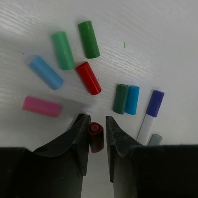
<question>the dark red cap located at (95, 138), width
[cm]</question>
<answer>About 1.2cm.</answer>
